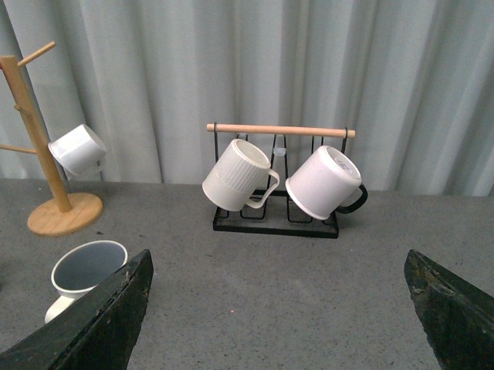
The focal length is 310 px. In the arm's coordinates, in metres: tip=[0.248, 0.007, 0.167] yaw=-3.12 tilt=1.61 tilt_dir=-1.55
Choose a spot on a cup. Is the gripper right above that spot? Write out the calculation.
Cup: pixel (242, 165)
Where the gripper would land: below the picture
Gap right in the picture ≈ -0.019 m
Gap up in the picture ≈ 0.355 m
Picture right, in the arm's axes = (cos(yaw), sin(yaw)) = (cos(-3.12), sin(-3.12)) = (-1.000, -0.022)
Picture up, in the arm's axes = (-sin(yaw), cos(yaw)) = (0.022, -1.000)
Move = gap right · picture right + gap up · picture up = -0.019 · (-1.000, -0.022) + 0.355 · (0.022, -1.000) = (0.027, -0.355) m
Target = tip + move = (0.248, 0.007) + (0.027, -0.355) = (0.275, -0.348) m
Distance to move = √(0.027² + (-0.355)²) = 0.356 m
Lined up (within 0.02 m)? 0.356 ≥ 0.02, so no
